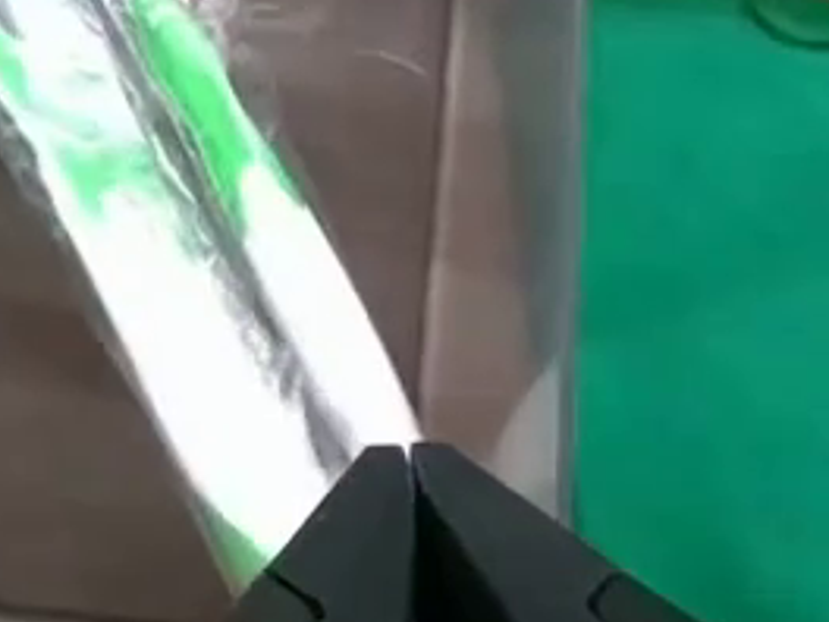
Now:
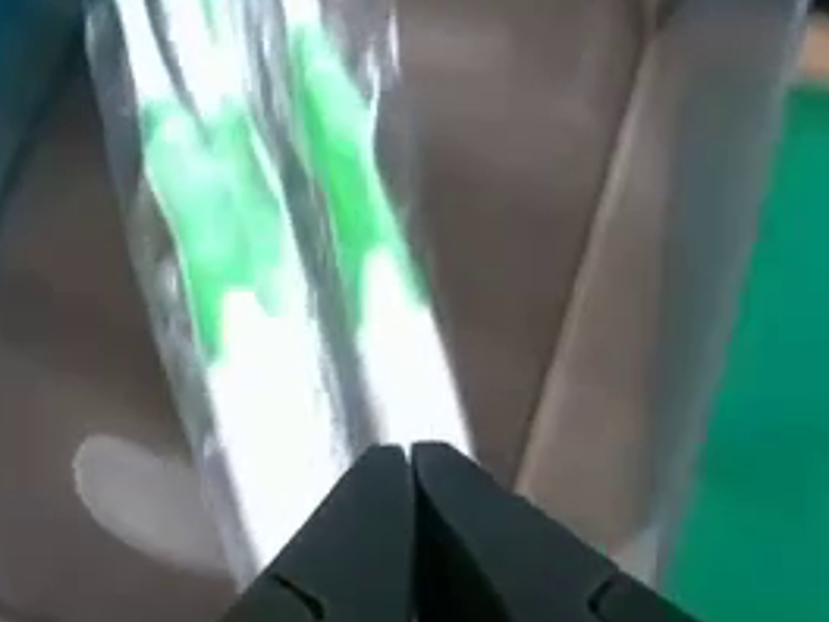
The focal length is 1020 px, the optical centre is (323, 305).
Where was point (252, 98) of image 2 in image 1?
[104, 43]
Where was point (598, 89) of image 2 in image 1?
[420, 10]
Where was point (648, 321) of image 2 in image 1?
[508, 206]
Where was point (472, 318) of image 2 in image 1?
[348, 233]
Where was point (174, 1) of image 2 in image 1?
out of view
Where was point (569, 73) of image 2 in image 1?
[392, 0]
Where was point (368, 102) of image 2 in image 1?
[215, 28]
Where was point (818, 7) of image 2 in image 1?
out of view
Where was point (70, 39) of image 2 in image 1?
out of view
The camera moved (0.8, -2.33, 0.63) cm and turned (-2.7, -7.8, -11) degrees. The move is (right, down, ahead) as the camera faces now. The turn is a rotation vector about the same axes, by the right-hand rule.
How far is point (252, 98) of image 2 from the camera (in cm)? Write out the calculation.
Same point in image 1: (104, 43)
Lens distortion: small
With the camera's turn undone = (104, 43) rotated by (2.7, 7.8, 11) degrees = (301, -28)
Disparity in y = -28 - 98 = -126 px
Pixels from centre = -28 - 305 = -333 px
Depth = (focal length * move down - pixels from centre * move ahead) / disparity = (1020 * (-2.33) - (-333) * 0.63) / (-126) = (-2376.6 - (-209.79)) / (-126) = -2166.81 / (-126) = 17.2 cm
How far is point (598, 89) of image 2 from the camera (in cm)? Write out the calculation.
Same point in image 1: (420, 10)
Lens distortion: small
With the camera's turn undone = (420, 10) rotated by (2.7, 7.8, 11) degrees = (627, -13)
Disparity in y = -13 - 89 = -102 px
Pixels from centre = -13 - 305 = -318 px
Depth = (focal length * move down - pixels from centre * move ahead) / disparity = (1020 * (-2.33) - (-318) * 0.63) / (-102) = (-2376.6 - (-200.34)) / (-102) = -2176.26 / (-102) = 21.3 cm
